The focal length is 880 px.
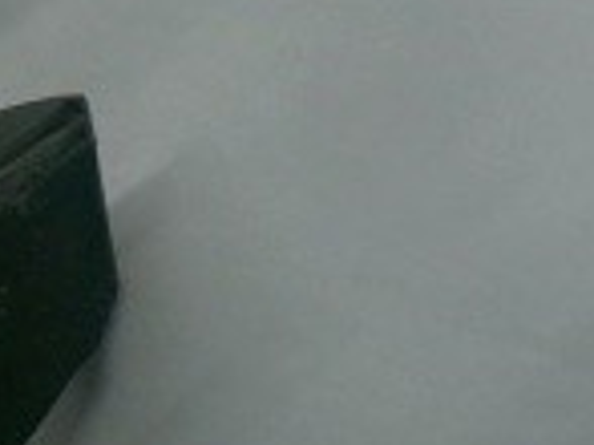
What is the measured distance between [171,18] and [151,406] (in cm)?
4.7

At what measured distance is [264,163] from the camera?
106mm

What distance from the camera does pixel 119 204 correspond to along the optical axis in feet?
0.351

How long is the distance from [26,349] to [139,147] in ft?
0.116

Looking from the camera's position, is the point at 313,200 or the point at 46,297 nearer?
the point at 46,297

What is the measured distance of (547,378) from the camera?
9.3cm

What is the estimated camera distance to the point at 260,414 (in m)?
0.097

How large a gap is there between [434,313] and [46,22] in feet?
0.199

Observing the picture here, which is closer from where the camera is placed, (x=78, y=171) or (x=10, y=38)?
(x=78, y=171)

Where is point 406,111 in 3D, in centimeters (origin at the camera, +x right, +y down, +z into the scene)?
(1.3, -1.3, 10.5)

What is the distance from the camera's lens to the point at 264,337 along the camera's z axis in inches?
3.91

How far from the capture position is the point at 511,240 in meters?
0.098

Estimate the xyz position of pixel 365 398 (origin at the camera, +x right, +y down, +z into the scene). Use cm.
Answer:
(0.8, 1.9, 9.5)

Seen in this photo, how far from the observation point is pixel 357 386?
96 mm

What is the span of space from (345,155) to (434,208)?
0.012 metres

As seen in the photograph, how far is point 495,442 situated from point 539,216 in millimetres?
25

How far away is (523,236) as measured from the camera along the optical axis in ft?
0.320

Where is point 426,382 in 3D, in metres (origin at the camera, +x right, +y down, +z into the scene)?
(0.014, 0.017, 0.095)

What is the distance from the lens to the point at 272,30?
111 millimetres

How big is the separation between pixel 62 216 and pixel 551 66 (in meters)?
0.058
